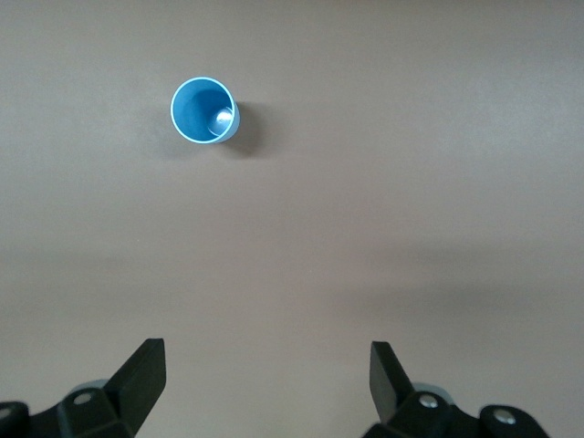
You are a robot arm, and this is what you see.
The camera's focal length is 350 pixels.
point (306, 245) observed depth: 56.2 centimeters
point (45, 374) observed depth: 60.5 centimeters
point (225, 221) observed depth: 55.8 centimeters
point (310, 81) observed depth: 52.2 centimeters
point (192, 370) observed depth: 60.0 centimeters
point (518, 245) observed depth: 55.6 centimeters
